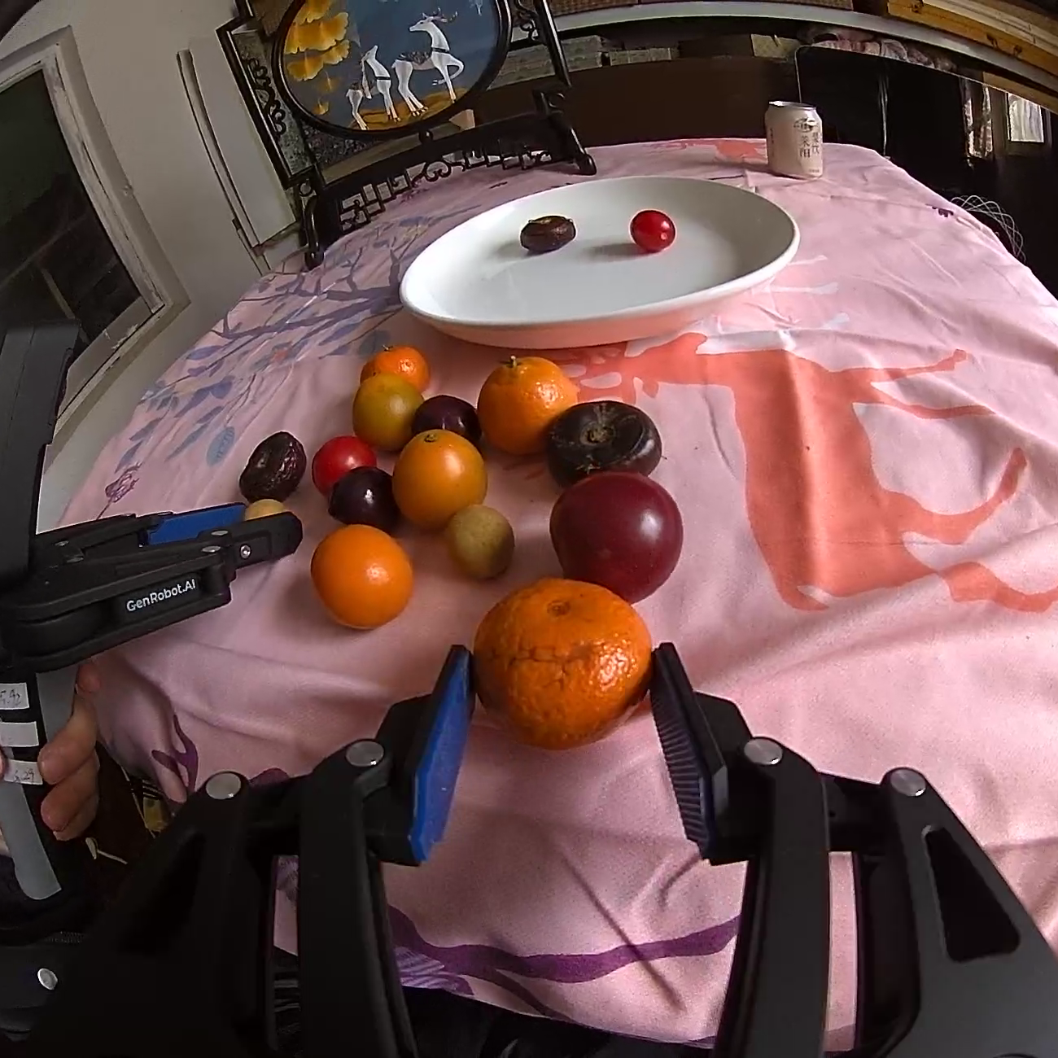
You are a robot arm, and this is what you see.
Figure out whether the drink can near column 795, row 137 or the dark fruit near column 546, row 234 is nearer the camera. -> The dark fruit is nearer the lens.
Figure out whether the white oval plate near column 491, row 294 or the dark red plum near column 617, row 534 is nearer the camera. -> The dark red plum is nearer the lens.
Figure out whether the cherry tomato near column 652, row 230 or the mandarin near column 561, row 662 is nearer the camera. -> The mandarin is nearer the lens.
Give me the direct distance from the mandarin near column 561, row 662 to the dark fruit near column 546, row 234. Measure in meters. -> It comes to 0.317 m.
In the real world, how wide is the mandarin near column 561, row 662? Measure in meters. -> About 0.039 m.
